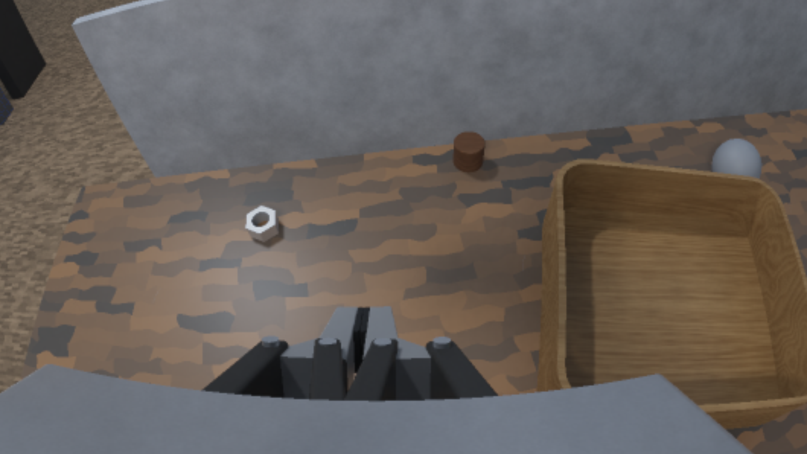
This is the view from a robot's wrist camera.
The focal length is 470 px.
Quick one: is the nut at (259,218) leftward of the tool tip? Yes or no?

yes

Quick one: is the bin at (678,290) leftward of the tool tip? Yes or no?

no

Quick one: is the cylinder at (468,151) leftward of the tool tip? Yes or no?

no

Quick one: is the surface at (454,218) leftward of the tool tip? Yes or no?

no

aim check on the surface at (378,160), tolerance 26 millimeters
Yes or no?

no

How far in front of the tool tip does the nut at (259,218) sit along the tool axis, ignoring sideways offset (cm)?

35 centimeters

